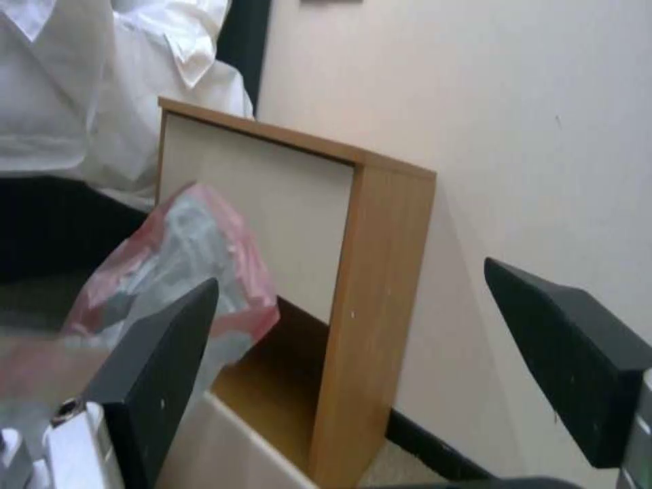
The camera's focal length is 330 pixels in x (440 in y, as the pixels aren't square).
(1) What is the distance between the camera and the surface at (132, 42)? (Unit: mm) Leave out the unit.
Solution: 572
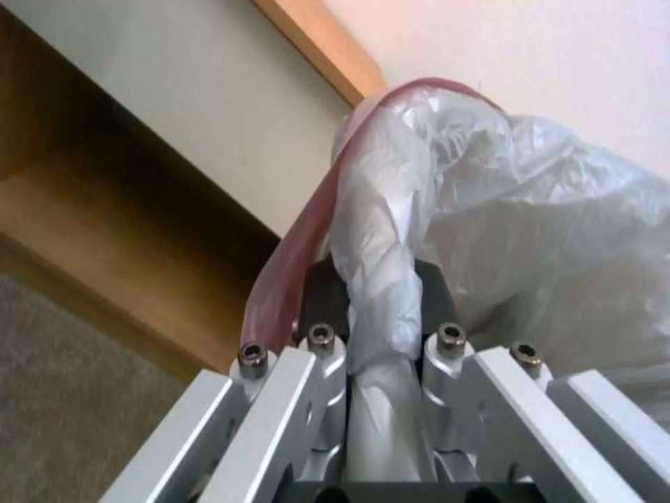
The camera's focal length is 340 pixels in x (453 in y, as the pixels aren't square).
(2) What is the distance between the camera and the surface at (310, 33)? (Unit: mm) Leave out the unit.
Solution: 322
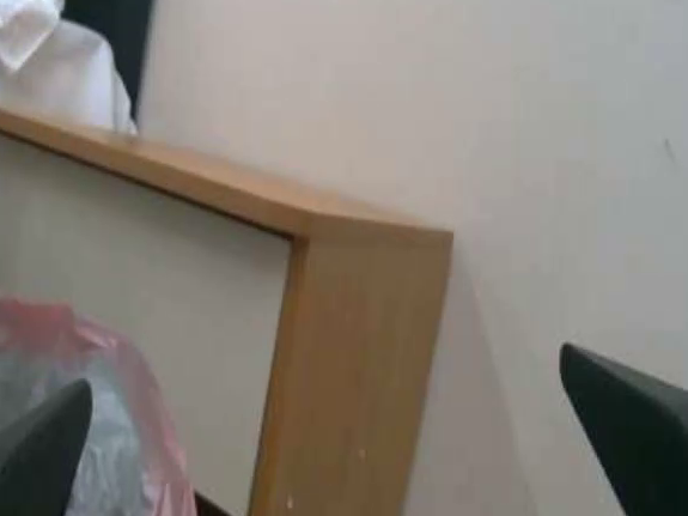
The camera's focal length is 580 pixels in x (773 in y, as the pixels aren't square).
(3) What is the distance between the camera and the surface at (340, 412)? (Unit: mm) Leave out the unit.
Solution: 456
